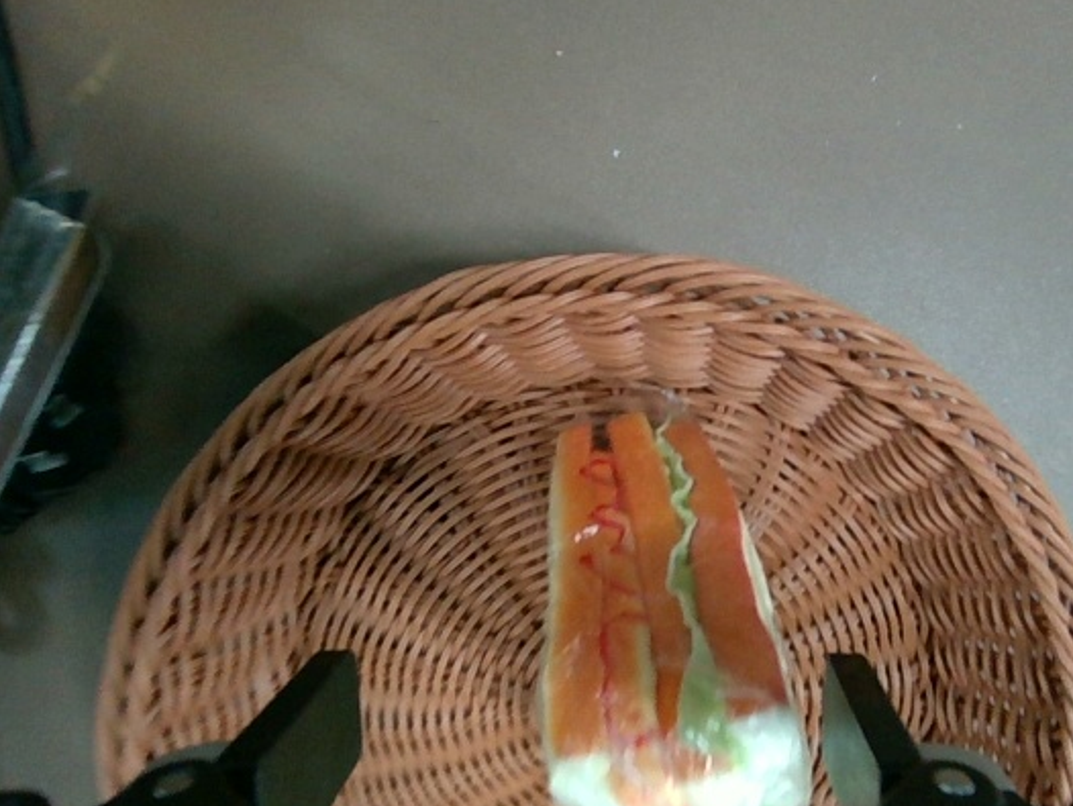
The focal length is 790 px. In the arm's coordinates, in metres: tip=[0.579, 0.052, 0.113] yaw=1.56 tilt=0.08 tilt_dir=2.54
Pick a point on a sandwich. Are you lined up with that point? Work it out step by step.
Sandwich: pixel (655, 649)
Going straight down, the gripper lands at: (597, 667)
Error right in the picture ≈ 0.012 m
Error up in the picture ≈ 0.006 m
Picture right, in the arm's axes = (cos(yaw), sin(yaw)) = (cos(1.56), sin(1.56)) = (0.011, 1.000)
Picture up, in the arm's axes = (-sin(yaw), cos(yaw)) = (-1.000, 0.011)
Move = error right × picture right + error up × picture up = 0.012 × (0.011, 1.000) + 0.006 × (-1.000, 0.011) = (-0.006, 0.012) m
New position = tip + move = (0.579, 0.052) + (-0.006, 0.012) = (0.573, 0.064) m
Distance to move = √((-0.006)² + 0.012²) = 0.013 m
Lined up (within 0.02 m)? 0.013 < 0.02, so yes
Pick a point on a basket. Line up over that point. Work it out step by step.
Basket: pixel (916, 507)
Going straight down, the gripper lands at: (597, 667)
Error right in the picture ≈ 0.099 m
Error up in the picture ≈ 0.014 m
Picture right, in the arm's axes = (cos(yaw), sin(yaw)) = (cos(1.56), sin(1.56)) = (0.011, 1.000)
Picture up, in the arm's axes = (-sin(yaw), cos(yaw)) = (-1.000, 0.011)
Move = error right × picture right + error up × picture up = 0.099 × (0.011, 1.000) + 0.014 × (-1.000, 0.011) = (-0.013, 0.099) m
New position = tip + move = (0.579, 0.052) + (-0.013, 0.099) = (0.566, 0.151) m
Distance to move = √((-0.013)² + 0.099²) = 0.100 m
Lined up before moving (within 0.02 m)? 0.100 ≥ 0.02, so no
